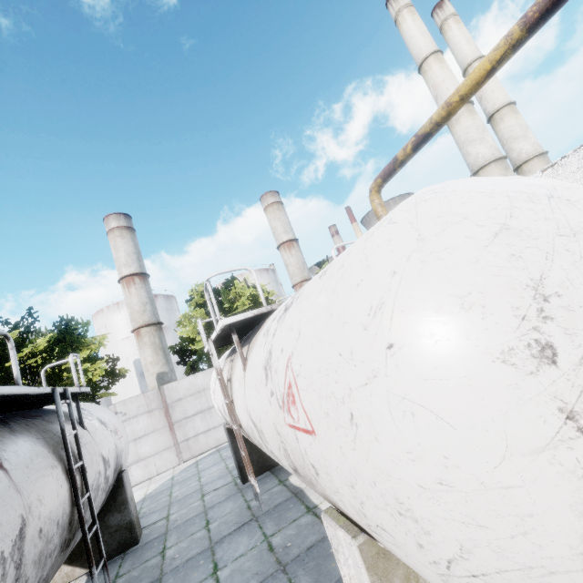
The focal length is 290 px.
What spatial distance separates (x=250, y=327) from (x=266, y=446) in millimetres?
2677

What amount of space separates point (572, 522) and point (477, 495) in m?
0.32

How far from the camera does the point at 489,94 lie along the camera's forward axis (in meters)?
30.3

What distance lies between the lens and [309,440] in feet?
7.69

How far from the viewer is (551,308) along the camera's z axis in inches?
50.9

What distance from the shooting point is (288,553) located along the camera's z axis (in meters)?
5.05

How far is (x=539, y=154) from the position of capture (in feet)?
92.8

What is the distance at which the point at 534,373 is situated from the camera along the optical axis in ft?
4.05

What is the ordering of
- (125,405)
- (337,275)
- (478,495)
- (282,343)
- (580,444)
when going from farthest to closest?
(125,405)
(282,343)
(337,275)
(478,495)
(580,444)

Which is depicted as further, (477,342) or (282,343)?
(282,343)

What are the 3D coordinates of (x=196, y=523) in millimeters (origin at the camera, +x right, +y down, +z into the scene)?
(-2416, 5884, 7398)

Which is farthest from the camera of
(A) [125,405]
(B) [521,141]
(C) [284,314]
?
(B) [521,141]

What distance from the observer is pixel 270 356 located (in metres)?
3.40

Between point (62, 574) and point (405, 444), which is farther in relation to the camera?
point (62, 574)

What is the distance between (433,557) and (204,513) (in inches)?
331

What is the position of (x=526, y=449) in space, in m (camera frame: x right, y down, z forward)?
(0.97, 0.65, 1.21)

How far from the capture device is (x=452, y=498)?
132 centimetres

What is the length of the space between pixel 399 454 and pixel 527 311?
35.3 inches

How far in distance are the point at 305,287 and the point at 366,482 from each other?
2054 mm

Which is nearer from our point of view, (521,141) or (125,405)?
(125,405)

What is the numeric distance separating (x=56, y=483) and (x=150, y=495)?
860 cm

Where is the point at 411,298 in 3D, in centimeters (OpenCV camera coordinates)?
(64, 4, 156)

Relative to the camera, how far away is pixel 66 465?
465 cm
